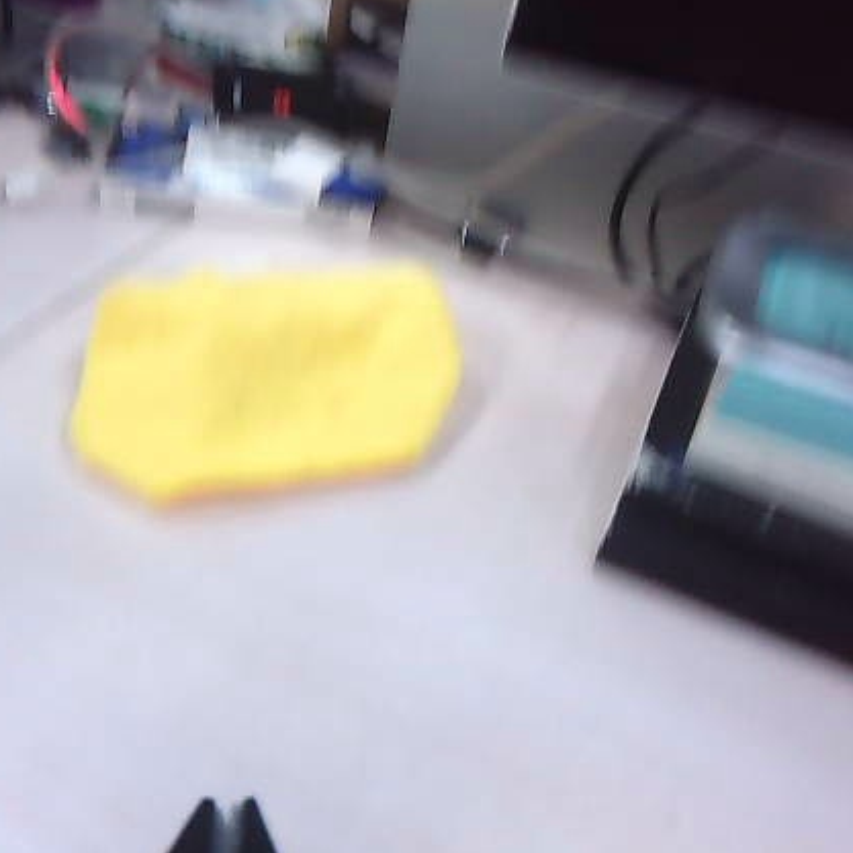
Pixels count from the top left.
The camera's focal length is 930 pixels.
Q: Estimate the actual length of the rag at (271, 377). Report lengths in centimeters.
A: about 20.5 cm
